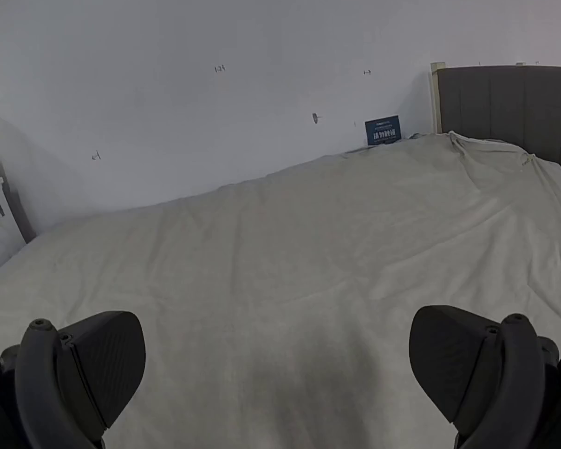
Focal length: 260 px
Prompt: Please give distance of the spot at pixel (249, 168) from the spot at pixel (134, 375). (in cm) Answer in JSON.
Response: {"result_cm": 105.3}

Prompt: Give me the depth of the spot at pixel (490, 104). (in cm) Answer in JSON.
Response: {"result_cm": 66.6}

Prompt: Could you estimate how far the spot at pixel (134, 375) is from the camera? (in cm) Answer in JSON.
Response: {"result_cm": 7.9}

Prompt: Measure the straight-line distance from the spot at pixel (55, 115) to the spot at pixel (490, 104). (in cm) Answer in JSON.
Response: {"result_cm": 179.7}

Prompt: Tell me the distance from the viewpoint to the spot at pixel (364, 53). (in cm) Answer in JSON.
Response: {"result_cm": 92.5}

